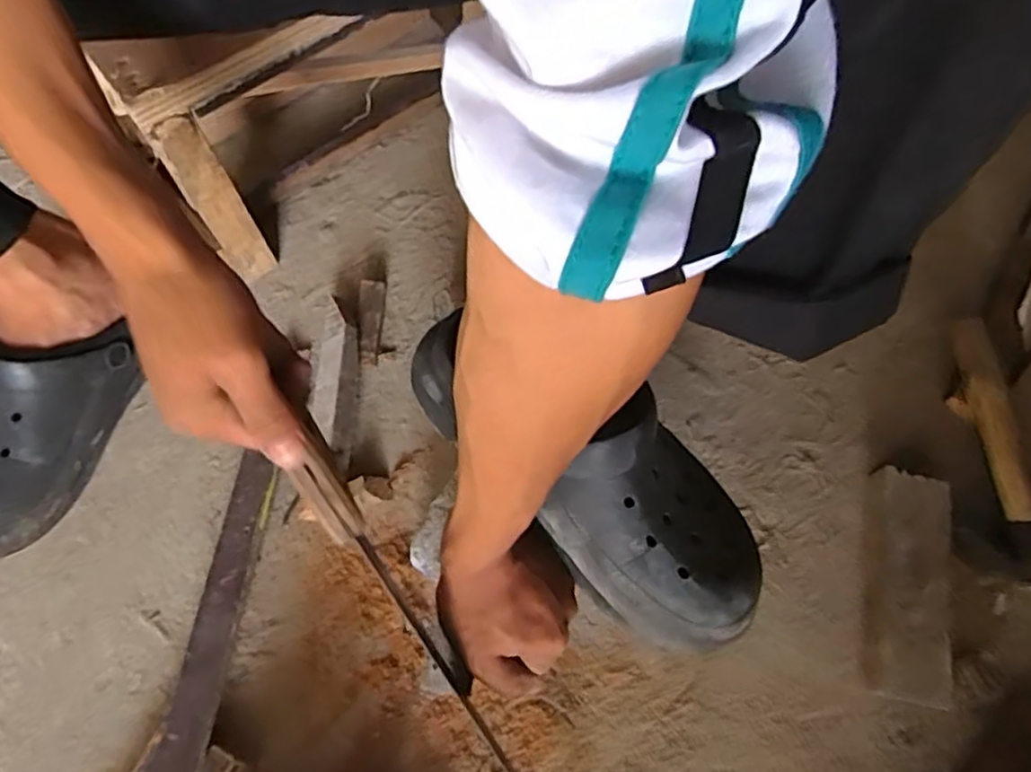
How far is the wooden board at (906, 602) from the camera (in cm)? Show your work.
Edges: (907, 472), (907, 701)
True size ≈ 17.5 cm
Size in the image = 701 - 472 = 229 px
Focal length ≈ 690 px
Distance from the camera = focal length · true size / size in the image = 690 · 17.5 / 229 = 52.7 cm
